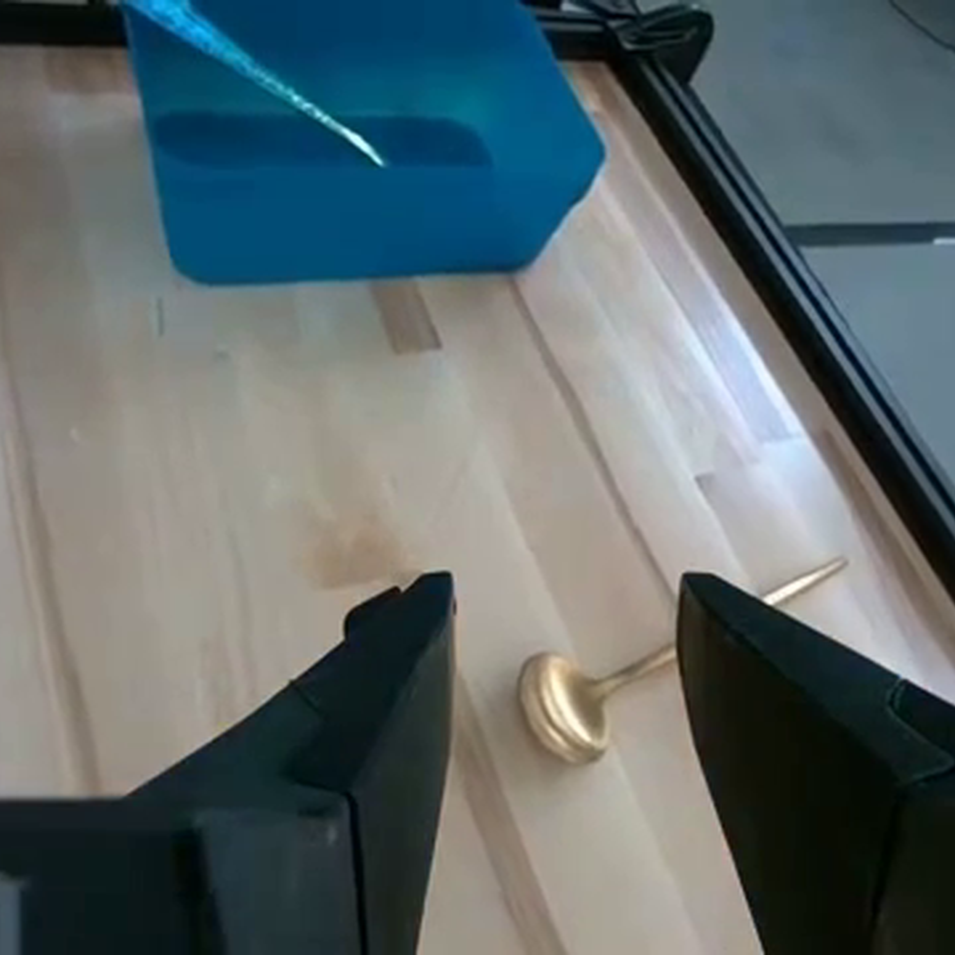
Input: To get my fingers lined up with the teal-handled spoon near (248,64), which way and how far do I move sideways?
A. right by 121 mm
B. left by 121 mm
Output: B
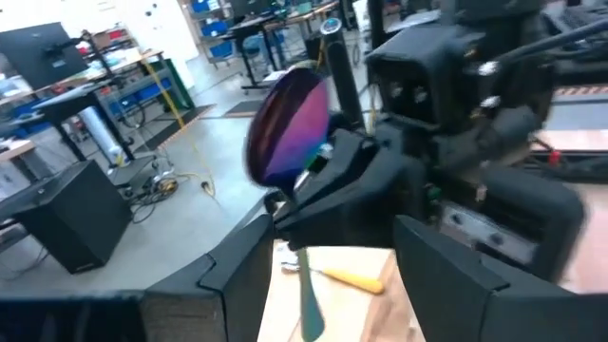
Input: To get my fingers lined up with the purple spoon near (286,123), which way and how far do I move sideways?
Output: Left by 18 mm.
